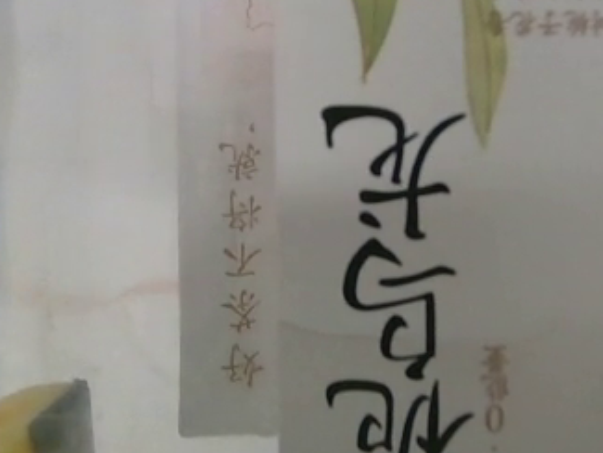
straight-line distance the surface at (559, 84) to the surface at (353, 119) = 18 millimetres
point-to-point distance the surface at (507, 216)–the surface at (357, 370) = 18 millimetres
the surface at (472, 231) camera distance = 60 millimetres
